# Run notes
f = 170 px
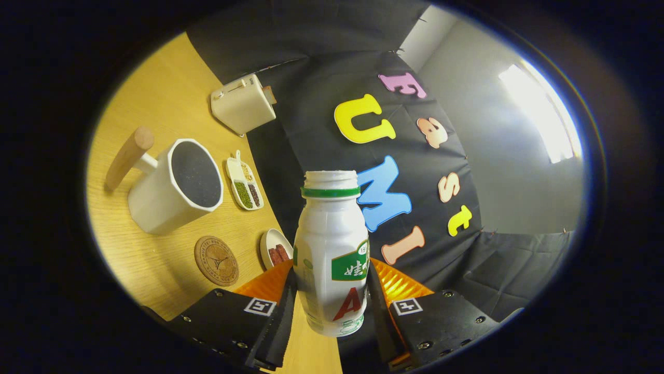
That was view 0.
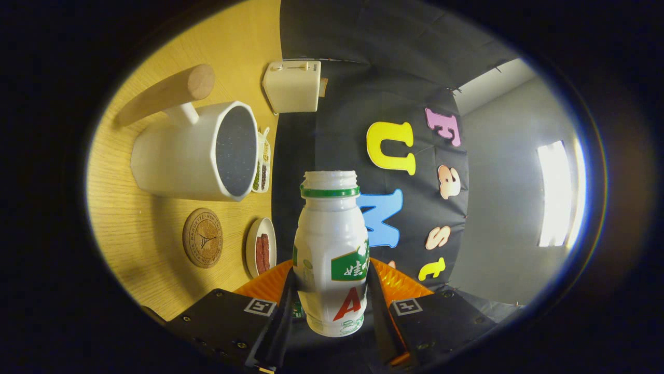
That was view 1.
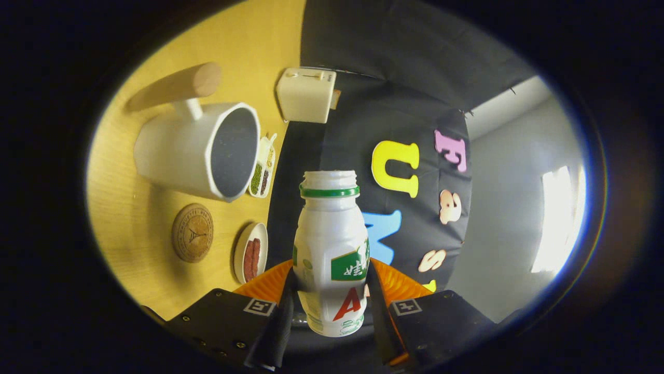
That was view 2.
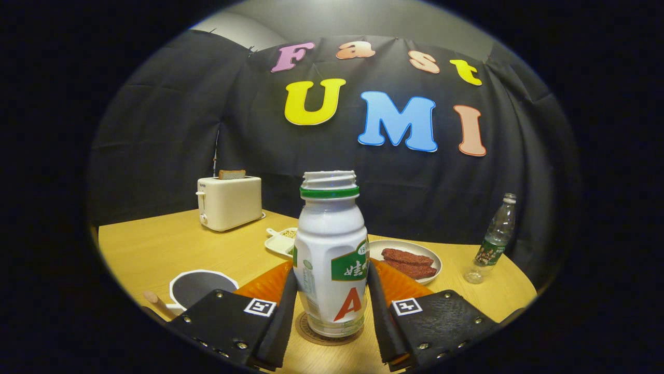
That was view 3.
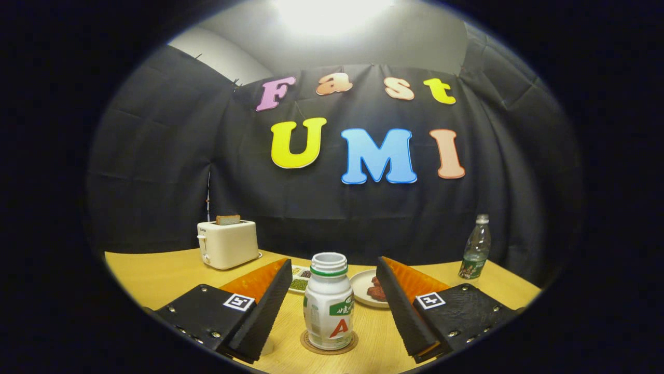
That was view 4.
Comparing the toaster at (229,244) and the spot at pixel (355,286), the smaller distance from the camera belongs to the spot at pixel (355,286).
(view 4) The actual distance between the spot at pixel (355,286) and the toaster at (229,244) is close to 39.6 cm.
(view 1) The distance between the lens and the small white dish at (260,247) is 35.5 cm.
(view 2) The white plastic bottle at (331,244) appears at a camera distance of 9.1 cm.
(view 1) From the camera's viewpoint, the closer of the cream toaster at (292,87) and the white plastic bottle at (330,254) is the white plastic bottle.
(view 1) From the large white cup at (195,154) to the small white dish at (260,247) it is 34.3 cm.
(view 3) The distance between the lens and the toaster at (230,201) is 42.5 cm.
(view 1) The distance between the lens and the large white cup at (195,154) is 7.3 cm.
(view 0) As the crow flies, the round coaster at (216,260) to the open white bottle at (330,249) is 21.7 cm.
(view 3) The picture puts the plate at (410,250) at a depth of 32.8 cm.
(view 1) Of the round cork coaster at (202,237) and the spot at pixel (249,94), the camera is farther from the spot at pixel (249,94).
